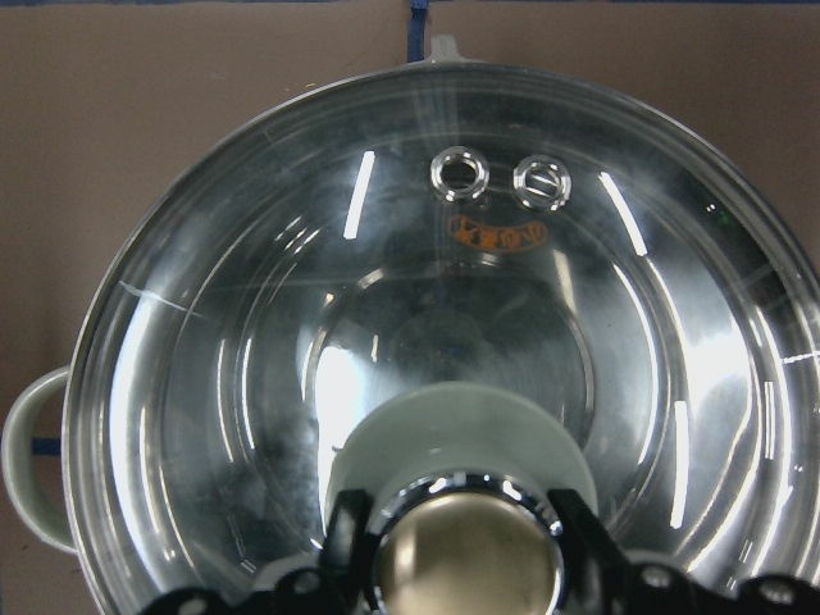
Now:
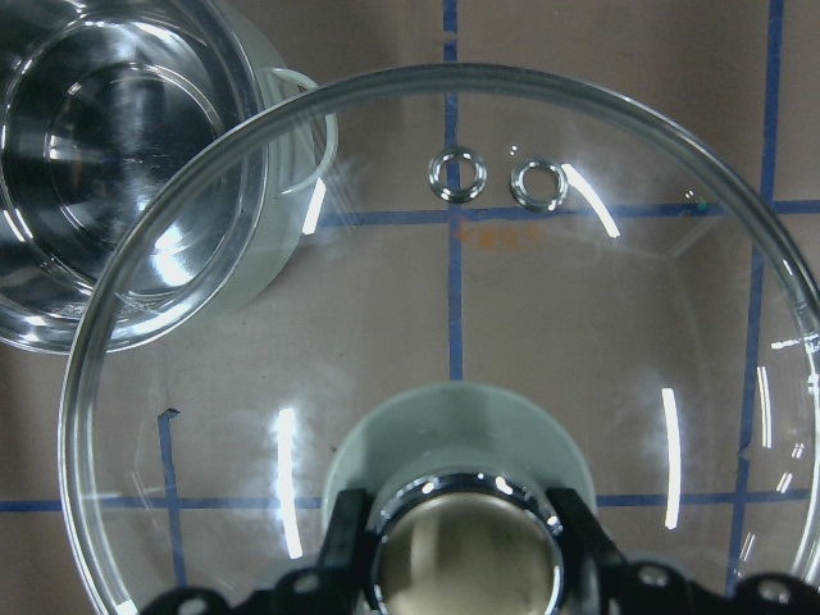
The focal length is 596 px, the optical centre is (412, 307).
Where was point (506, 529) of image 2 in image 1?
moved
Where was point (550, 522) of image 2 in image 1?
moved
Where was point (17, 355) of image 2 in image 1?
out of view
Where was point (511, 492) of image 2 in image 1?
moved
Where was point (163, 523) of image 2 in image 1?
out of view
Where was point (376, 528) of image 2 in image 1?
moved
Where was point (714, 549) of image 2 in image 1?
out of view
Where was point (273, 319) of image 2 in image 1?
hidden
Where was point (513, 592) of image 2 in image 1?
moved
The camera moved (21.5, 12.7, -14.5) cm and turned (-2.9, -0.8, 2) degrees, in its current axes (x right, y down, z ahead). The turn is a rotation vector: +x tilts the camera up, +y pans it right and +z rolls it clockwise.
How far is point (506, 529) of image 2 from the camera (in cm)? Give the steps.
Same point in image 1: it moved, so can't triangulate
Estimated depth ≈ 12.4 cm
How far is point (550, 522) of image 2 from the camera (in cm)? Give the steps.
Same point in image 1: it moved, so can't triangulate
Estimated depth ≈ 12.7 cm
